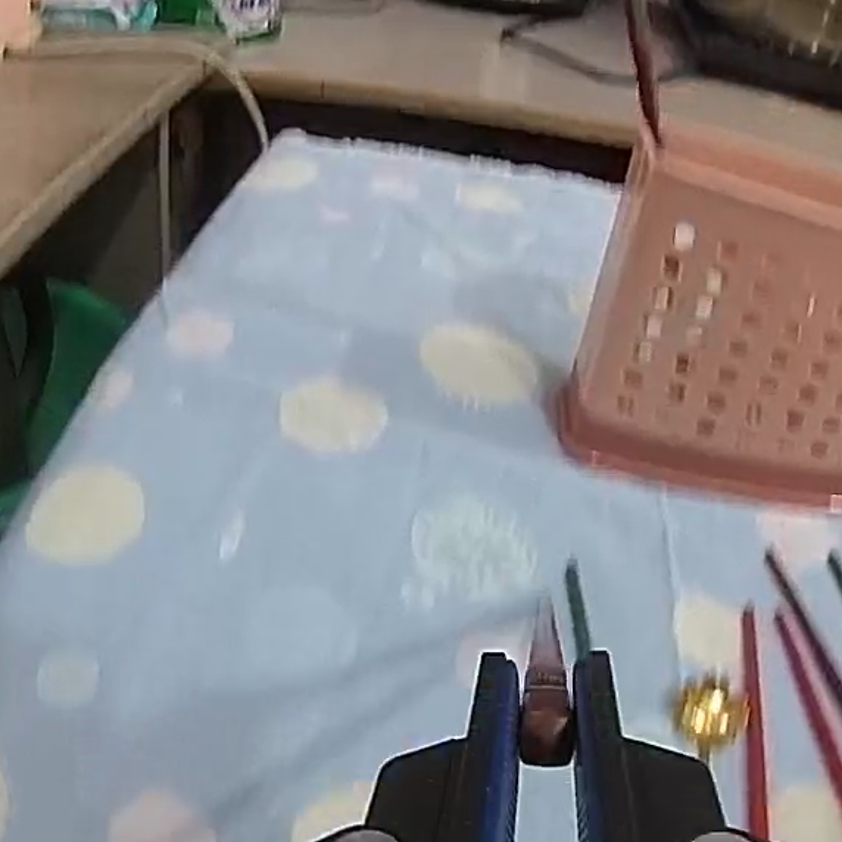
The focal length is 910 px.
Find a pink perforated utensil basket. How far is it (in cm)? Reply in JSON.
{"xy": [786, 342], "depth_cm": 36.9}
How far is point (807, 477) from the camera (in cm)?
41.7
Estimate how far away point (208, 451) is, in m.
0.37
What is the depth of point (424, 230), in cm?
54.6
